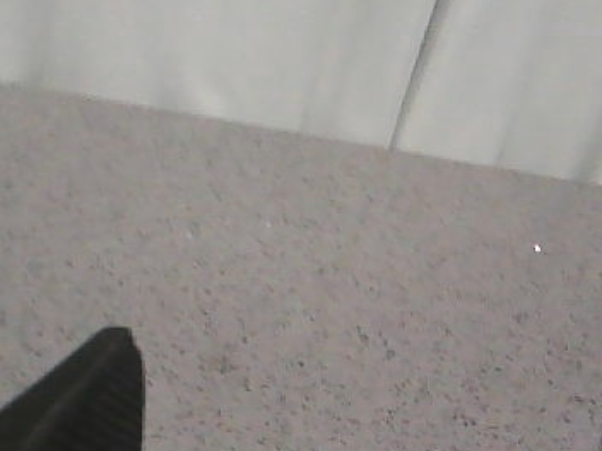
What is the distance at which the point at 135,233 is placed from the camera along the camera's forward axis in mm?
458

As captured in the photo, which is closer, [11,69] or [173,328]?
[173,328]

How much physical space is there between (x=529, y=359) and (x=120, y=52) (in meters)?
0.324

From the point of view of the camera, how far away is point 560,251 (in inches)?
22.68

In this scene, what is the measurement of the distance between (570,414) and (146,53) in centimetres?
34.6

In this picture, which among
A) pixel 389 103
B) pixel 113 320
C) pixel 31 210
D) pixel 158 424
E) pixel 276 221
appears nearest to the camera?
pixel 158 424

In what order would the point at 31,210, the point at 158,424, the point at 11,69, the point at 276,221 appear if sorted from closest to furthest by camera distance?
the point at 158,424 → the point at 31,210 → the point at 276,221 → the point at 11,69

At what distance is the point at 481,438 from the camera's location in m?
0.405

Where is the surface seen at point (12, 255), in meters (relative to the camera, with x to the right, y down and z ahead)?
(-0.135, 0.013, 0.418)

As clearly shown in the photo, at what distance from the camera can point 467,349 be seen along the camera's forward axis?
45.8cm

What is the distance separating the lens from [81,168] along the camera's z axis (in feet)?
1.612

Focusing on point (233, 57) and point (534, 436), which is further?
point (233, 57)

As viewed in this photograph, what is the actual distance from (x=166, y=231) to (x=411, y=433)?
17.0 centimetres

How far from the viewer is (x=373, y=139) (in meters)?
0.626

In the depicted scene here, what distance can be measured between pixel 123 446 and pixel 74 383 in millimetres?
16

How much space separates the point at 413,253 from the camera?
51.9 cm

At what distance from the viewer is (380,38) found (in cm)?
57.9

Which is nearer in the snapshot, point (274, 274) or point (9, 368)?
point (9, 368)

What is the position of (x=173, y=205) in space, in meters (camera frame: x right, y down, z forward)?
(-0.072, -0.012, 0.488)

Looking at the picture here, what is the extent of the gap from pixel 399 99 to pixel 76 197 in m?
0.250

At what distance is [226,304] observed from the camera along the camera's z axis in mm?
432

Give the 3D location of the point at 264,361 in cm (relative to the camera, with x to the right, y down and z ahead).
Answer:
(-1.7, 6.3, 40.7)
